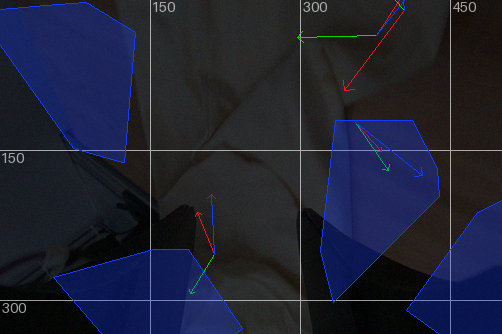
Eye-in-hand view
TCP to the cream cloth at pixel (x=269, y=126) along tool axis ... 12 centimetres
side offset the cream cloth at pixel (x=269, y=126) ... Right by 2 centimetres
